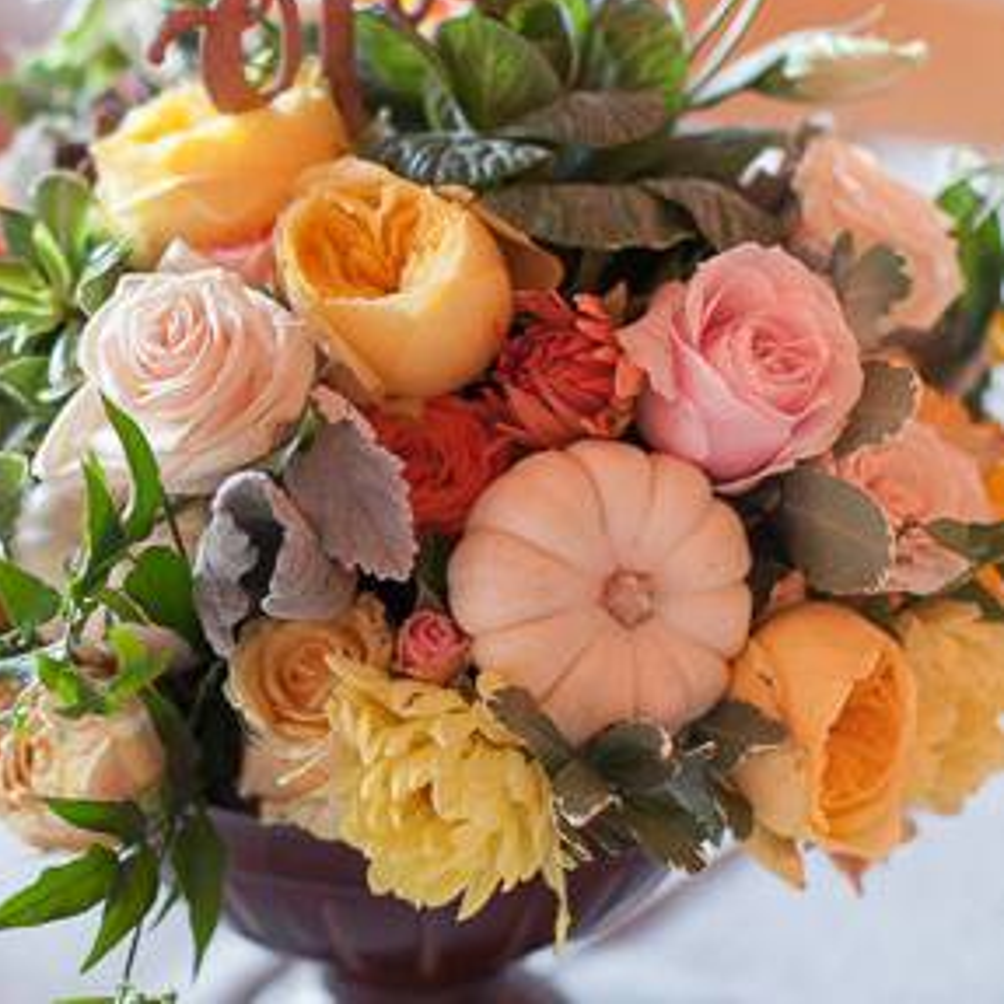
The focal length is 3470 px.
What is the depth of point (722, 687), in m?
0.869
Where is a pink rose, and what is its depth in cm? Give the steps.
Location: (746, 365)
Opposite edges: (694, 463), (799, 264)
Size in the image = sqrt((799 - 694)^2 + (463 - 264)^2) = 225 px
Real size: about 5.6 cm
Distance = focal length * real size / size in the image = 3470 * 5.6 / 225 = 86.4 cm
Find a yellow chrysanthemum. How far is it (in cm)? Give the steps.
Location: (439, 795)
Opposite edges: (334, 662), (564, 928)
Size in the image = sqrt((564 - 334)^2 + (928 - 662)^2) = 352 px
Real size: about 8.6 cm
Distance = focal length * real size / size in the image = 3470 * 8.6 / 352 = 84.8 cm
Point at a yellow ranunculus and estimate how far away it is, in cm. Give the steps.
Location: (827, 736)
Opposite edges: (802, 879), (827, 603)
Size in the image = sqrt((827 - 802)^2 + (879 - 603)^2) = 277 px
Real size: about 7.0 cm
Distance = focal length * real size / size in the image = 3470 * 7.0 / 277 = 87.7 cm
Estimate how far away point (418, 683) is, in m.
0.855
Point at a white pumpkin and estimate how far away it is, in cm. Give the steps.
Location: (603, 585)
Opposite edges: (474, 508), (729, 659)
Size in the image = sqrt((729 - 474)^2 + (659 - 508)^2) = 296 px
Real size: about 7.3 cm
Distance = focal length * real size / size in the image = 3470 * 7.3 / 296 = 85.6 cm
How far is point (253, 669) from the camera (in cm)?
87.3
